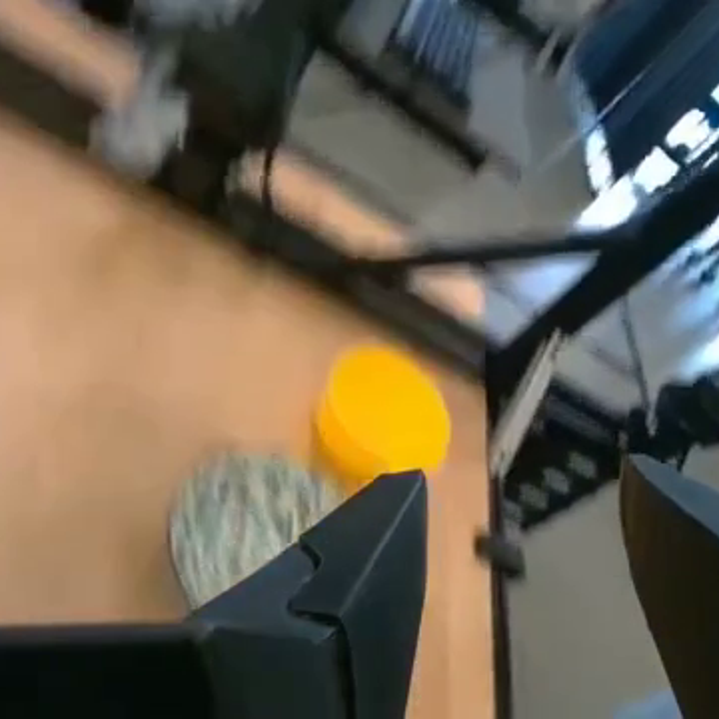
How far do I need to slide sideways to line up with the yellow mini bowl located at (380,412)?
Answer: 76 mm to the left
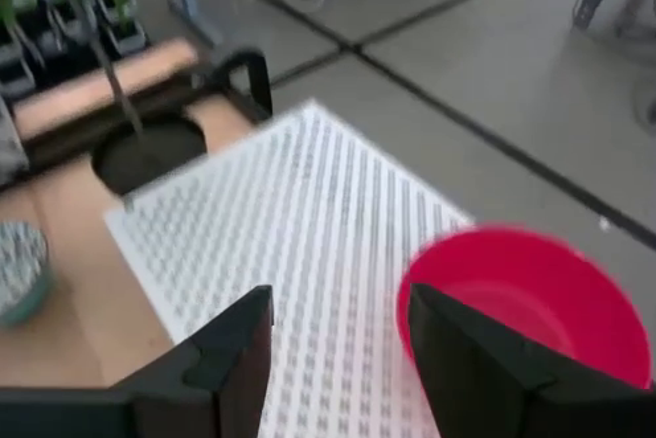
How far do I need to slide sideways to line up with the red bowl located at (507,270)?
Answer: 117 mm to the right
